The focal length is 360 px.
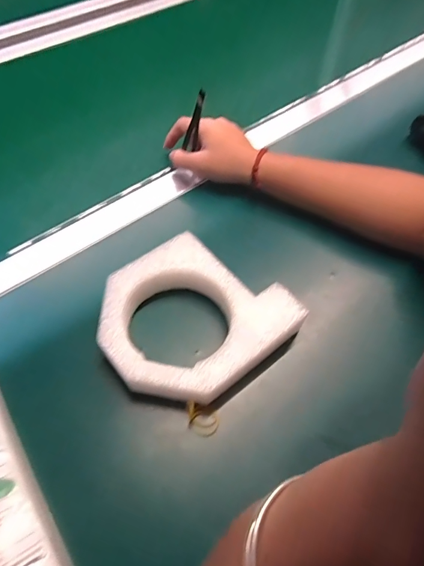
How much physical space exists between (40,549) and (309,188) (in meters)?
0.42

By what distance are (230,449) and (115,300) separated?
226mm

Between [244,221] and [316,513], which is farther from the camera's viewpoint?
[244,221]

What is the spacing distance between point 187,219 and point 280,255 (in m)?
0.13

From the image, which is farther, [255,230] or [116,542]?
[255,230]

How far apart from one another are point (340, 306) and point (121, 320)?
0.26 metres

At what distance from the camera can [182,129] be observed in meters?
0.47

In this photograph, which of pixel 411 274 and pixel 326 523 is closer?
pixel 326 523

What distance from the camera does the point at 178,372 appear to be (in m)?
0.29

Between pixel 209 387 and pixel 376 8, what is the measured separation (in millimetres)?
1136

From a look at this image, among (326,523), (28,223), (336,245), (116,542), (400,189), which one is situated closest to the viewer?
(326,523)

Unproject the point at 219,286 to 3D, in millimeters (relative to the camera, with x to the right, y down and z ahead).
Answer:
(7, 6, 346)

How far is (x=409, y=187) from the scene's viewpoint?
39.3 centimetres

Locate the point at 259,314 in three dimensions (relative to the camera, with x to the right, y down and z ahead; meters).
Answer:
(0.043, 0.031, 0.326)

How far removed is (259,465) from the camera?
40.8 centimetres

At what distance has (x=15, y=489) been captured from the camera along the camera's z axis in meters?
0.25

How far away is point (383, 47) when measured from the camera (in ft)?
3.40

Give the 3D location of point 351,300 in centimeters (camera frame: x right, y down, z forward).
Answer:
(16.4, 2.5, 43.2)

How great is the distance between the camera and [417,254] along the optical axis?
40.4cm

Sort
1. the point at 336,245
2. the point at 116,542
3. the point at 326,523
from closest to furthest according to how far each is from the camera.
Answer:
the point at 326,523
the point at 116,542
the point at 336,245

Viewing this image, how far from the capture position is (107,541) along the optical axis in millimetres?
306

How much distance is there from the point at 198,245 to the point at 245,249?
0.390ft

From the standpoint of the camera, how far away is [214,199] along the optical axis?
46.5cm
